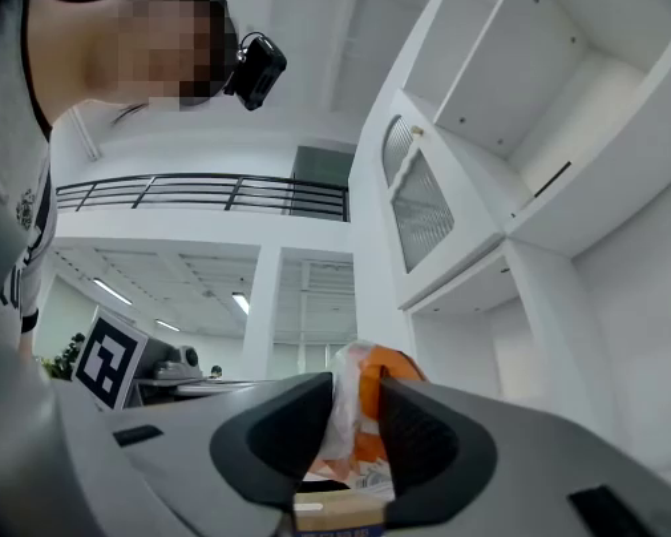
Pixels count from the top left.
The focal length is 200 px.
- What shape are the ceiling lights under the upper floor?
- Long, thin strips
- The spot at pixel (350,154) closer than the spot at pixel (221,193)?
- No
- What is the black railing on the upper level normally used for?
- It keeps people from falling off the raised level.
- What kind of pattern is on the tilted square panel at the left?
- It has a blocky black-and-white pattern, like a printed square code marker.
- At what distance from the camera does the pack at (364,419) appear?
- Approximately 9.3 cm.
